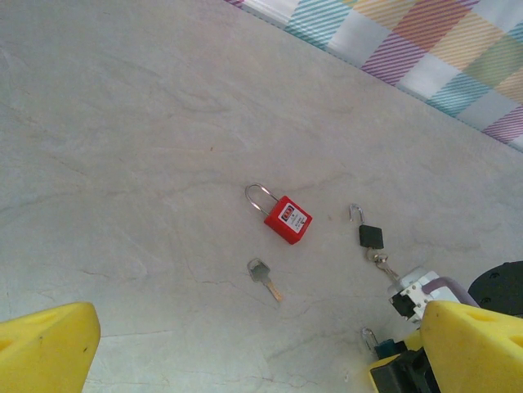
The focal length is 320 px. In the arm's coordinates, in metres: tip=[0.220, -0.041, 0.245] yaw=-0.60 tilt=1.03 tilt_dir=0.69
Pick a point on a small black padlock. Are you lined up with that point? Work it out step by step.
Small black padlock: pixel (369, 236)
Going straight down, the gripper lands at: (147, 360)
Error right in the picture ≈ 0.264 m
Error up in the picture ≈ 0.153 m
Picture right, in the arm's axes = (cos(yaw), sin(yaw)) = (cos(-0.60), sin(-0.60)) = (0.825, -0.565)
Picture up, in the arm's axes = (-sin(yaw), cos(yaw)) = (0.565, 0.825)
Move = error right * picture right + error up * picture up = 0.264 * (0.825, -0.565) + 0.153 * (0.565, 0.825) = (0.304, -0.023) m
Target = tip + move = (0.220, -0.041) + (0.304, -0.023) = (0.524, -0.064) m
Length of the move = sqrt(0.304^2 + (-0.023)^2) = 0.305 m
Lined up (within 0.02 m)? 0.305 >= 0.02, so no
